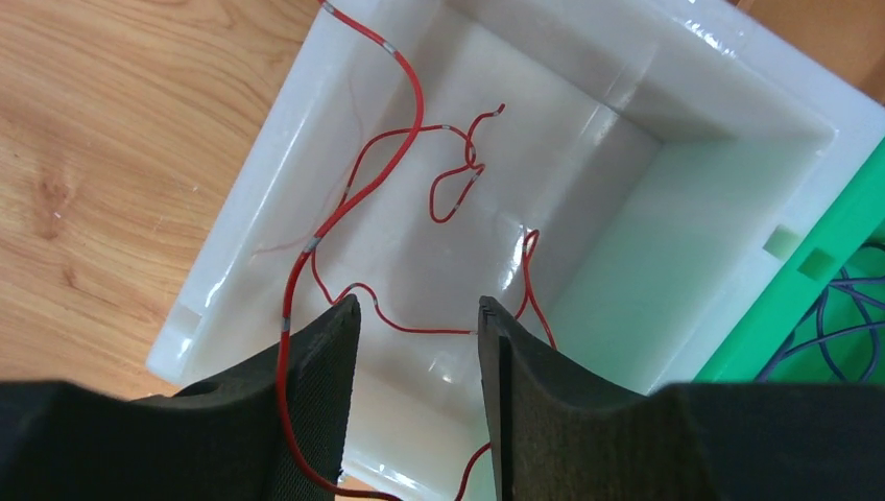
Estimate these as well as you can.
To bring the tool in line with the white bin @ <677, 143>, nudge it right.
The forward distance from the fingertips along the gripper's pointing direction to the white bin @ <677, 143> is 51 mm.
